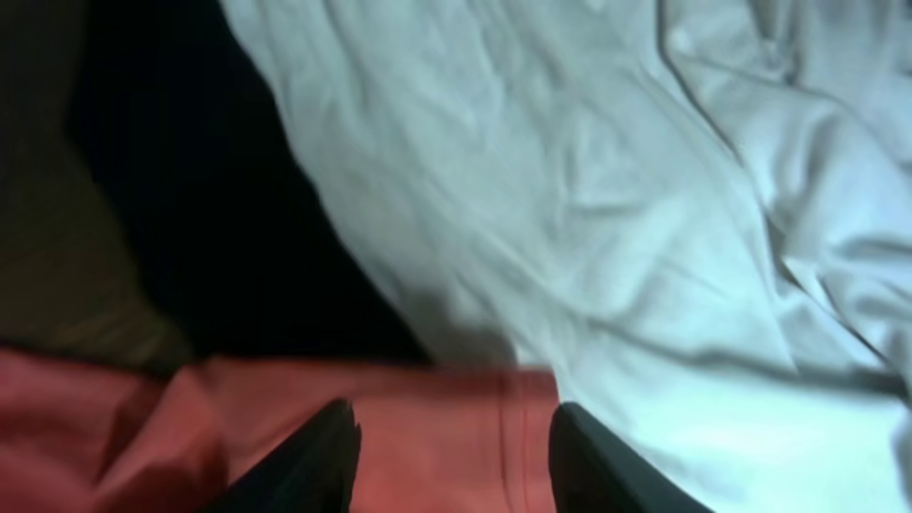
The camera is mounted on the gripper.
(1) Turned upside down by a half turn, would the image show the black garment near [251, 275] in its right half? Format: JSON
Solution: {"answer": "yes"}
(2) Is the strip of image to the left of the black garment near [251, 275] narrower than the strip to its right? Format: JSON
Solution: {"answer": "yes"}
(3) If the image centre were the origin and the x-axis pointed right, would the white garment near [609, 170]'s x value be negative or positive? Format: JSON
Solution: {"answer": "positive"}
